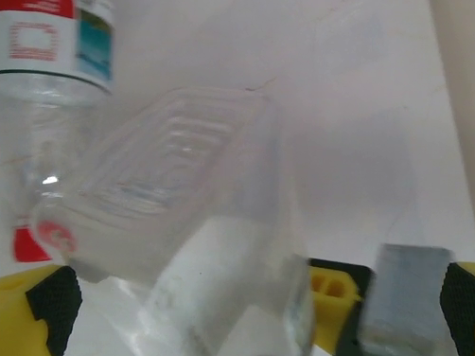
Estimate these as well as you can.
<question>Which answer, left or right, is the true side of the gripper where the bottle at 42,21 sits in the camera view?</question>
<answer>Left</answer>
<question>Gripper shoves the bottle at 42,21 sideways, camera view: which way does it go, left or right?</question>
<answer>Left</answer>
